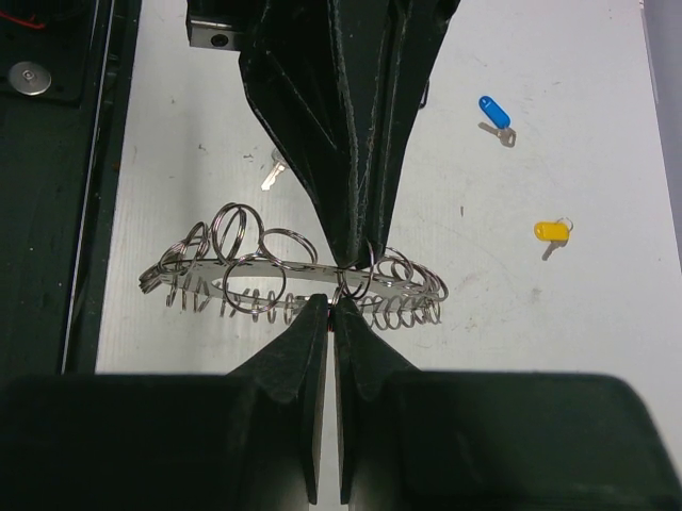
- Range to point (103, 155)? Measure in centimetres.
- 36.2 centimetres.
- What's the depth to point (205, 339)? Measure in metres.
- 0.356 metres.
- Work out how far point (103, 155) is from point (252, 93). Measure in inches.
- 10.8 inches.
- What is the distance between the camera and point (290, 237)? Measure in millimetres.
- 398 millimetres.
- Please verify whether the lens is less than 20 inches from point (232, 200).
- Yes.
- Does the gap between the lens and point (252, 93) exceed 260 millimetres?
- No.
